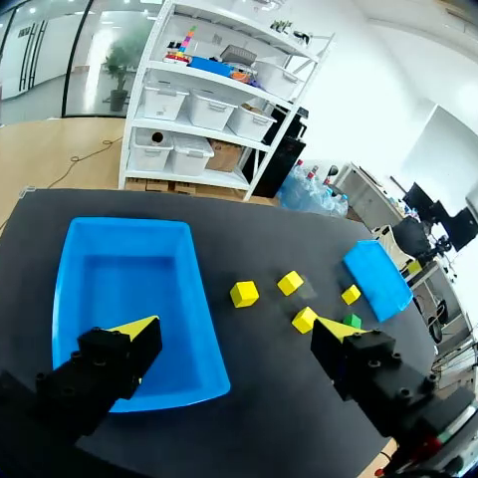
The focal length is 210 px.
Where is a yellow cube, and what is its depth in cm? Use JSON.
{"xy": [244, 294], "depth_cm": 30.6}
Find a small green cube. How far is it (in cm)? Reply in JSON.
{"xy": [351, 319], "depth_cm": 36.0}
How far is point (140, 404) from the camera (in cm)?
12.7
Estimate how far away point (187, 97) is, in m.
1.264
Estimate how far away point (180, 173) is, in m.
1.518
